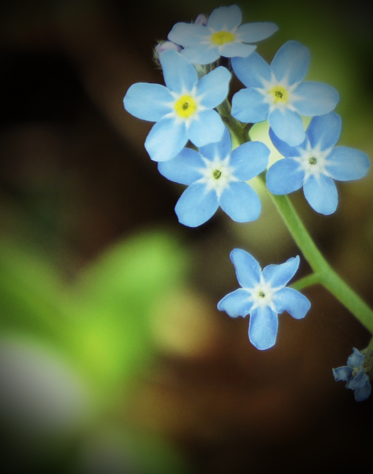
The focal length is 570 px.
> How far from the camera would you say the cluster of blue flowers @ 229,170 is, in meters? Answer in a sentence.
Looking through the camera, the cluster of blue flowers @ 229,170 is about 0.041 meters away.
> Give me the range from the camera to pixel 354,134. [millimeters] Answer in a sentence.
The distance between the lens and pixel 354,134 is 48 millimeters.
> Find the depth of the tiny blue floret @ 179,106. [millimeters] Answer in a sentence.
The camera is separated from the tiny blue floret @ 179,106 by 41 millimeters.
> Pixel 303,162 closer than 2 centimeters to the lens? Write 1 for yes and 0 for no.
0
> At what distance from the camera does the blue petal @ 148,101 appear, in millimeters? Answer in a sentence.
Measured from the camera, the blue petal @ 148,101 is 41 millimeters away.
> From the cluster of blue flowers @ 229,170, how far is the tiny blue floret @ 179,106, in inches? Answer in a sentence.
Between the cluster of blue flowers @ 229,170 and the tiny blue floret @ 179,106, the distance is 0.2 inches.
